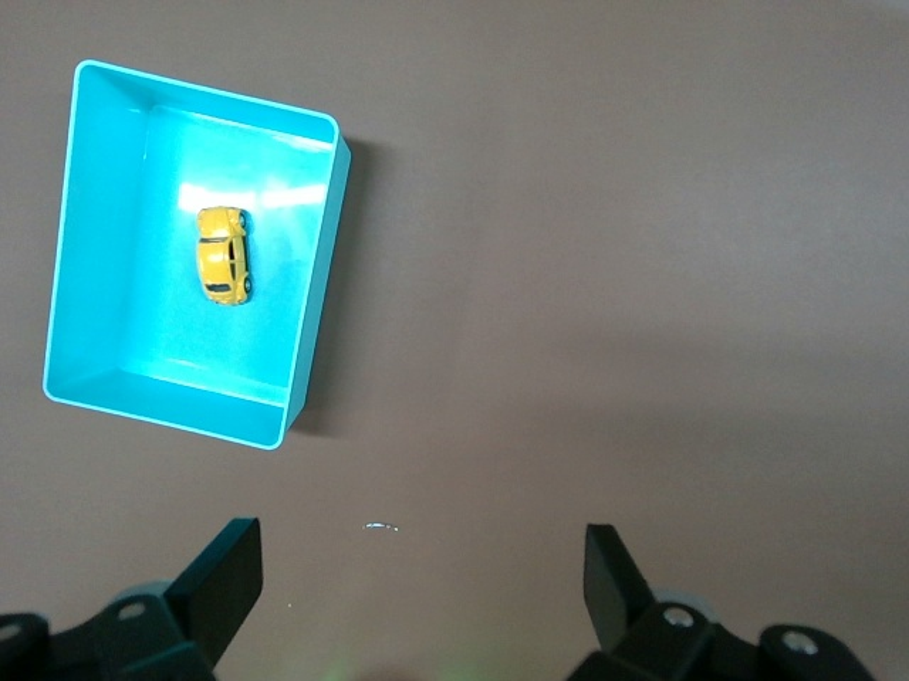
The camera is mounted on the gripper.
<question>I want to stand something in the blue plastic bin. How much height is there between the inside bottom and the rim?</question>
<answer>10.3 cm</answer>
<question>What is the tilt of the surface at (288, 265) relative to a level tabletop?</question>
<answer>0 degrees</answer>
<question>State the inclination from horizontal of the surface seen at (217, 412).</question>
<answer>87 degrees</answer>
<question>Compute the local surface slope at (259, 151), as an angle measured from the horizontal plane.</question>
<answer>0 degrees</answer>
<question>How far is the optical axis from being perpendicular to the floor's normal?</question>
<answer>81 degrees</answer>
